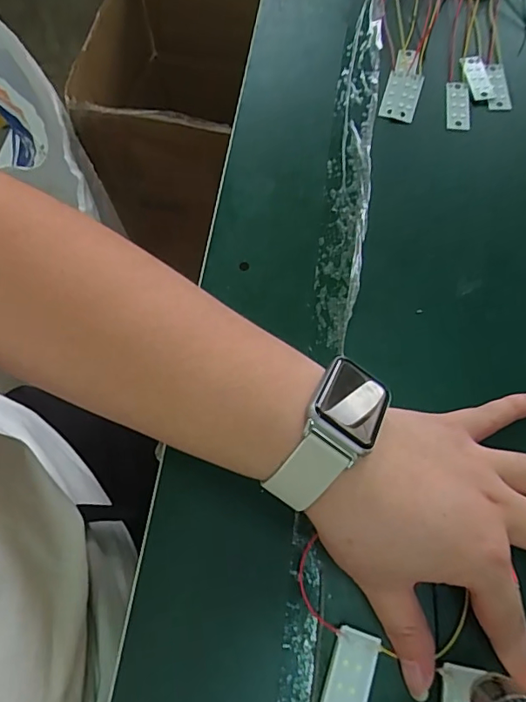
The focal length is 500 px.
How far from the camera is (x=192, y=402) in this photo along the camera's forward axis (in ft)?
0.698

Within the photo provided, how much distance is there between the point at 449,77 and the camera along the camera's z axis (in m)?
0.384

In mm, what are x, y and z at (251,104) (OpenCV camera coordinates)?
(-9, -192, 390)

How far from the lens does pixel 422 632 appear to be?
233 mm

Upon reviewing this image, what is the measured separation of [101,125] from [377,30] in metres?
0.387

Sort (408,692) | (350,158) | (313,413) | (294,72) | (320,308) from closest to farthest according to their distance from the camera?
1. (313,413)
2. (408,692)
3. (320,308)
4. (350,158)
5. (294,72)

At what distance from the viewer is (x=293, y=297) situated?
12.54 inches

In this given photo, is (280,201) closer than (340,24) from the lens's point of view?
Yes

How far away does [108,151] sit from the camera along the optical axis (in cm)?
69.1

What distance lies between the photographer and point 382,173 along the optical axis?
0.351 meters

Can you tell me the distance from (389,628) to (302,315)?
0.175 m

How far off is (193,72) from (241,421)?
2.781 feet

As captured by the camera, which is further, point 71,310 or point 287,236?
point 287,236

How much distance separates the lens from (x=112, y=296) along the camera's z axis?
0.720 ft

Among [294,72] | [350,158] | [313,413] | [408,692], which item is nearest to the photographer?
[313,413]

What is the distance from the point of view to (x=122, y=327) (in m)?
0.217

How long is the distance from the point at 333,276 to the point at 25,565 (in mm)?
237

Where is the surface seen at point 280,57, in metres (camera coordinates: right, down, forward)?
(0.015, -0.239, 0.407)

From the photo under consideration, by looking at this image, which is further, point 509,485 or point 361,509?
point 509,485

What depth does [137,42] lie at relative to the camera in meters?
0.814

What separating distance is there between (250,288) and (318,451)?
0.147 m

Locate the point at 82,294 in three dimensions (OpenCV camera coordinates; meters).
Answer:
(-0.078, -0.024, 0.217)

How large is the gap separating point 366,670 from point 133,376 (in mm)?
180
